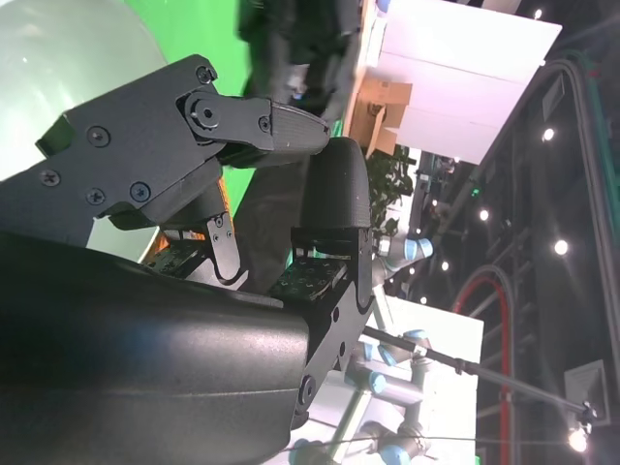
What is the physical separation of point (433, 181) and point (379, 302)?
14.833ft

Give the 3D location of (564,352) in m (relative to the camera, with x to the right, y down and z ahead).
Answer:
(2.168, 1.051, 3.231)

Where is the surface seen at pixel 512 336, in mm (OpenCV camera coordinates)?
(2243, 1194, 4223)

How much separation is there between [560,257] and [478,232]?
2.225 metres

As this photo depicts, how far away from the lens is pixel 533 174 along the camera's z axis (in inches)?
179.53

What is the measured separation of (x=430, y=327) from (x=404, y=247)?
84.1cm

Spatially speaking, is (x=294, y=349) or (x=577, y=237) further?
(x=577, y=237)

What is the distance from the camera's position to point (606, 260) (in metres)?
2.779

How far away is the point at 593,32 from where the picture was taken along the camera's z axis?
390.7 centimetres

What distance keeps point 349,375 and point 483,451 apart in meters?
3.554

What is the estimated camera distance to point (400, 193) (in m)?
4.874

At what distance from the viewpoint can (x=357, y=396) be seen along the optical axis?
4.605 ft

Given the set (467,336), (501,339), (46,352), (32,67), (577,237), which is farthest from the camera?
(501,339)

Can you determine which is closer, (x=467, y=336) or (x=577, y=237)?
(x=467, y=336)

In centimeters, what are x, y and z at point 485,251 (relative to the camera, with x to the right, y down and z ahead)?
(262.3, 30.7, 575.0)

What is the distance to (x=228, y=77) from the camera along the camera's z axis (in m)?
0.600

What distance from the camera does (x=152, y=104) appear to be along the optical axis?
96 millimetres

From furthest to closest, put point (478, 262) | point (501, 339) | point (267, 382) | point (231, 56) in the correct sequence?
point (478, 262) → point (501, 339) → point (231, 56) → point (267, 382)

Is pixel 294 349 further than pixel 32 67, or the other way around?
pixel 32 67

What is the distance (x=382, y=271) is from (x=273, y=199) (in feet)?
2.509

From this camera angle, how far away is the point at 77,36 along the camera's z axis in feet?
0.839

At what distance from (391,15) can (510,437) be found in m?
3.803

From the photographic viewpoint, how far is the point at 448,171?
5.901 metres
